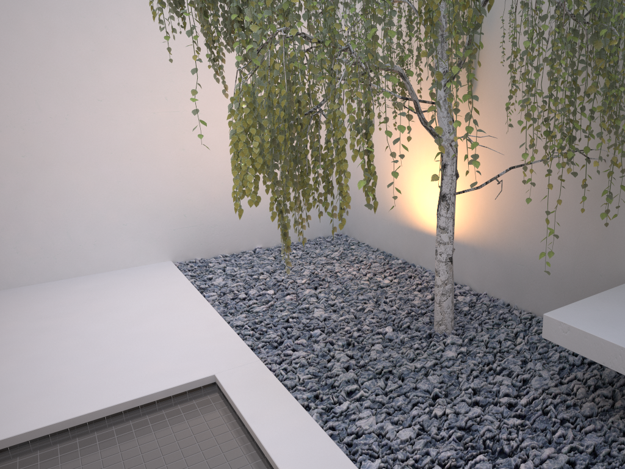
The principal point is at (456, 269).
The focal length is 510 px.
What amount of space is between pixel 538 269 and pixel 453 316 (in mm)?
567

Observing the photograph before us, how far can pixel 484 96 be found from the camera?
10.0 ft

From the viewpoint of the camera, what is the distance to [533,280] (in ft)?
9.90

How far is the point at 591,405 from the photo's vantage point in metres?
2.13

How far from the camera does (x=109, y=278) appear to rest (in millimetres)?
3672

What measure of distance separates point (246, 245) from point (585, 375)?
324 cm

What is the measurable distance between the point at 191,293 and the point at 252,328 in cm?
77

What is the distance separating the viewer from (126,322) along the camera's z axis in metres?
2.94

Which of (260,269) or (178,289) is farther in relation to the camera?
(260,269)

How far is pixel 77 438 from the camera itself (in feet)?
6.61

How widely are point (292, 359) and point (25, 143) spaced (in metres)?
2.51

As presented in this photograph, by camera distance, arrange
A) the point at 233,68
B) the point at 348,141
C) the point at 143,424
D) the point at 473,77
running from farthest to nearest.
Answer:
1. the point at 348,141
2. the point at 233,68
3. the point at 143,424
4. the point at 473,77

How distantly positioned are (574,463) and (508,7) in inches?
91.0

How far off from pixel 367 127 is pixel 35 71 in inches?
122

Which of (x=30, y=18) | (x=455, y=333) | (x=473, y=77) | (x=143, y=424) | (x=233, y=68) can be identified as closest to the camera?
(x=473, y=77)

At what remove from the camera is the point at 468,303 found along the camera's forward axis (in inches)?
129

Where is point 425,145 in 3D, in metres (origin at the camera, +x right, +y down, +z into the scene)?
(-0.24, -0.87, 3.60)

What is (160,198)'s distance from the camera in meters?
3.92

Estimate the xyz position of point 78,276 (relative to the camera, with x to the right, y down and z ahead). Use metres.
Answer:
(-2.74, 0.05, 3.71)

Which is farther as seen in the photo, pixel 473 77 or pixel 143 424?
pixel 143 424

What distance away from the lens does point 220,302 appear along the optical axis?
130 inches

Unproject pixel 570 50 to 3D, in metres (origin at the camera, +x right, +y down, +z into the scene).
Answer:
(0.37, -0.74, 1.74)

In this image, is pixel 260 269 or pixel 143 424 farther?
pixel 260 269
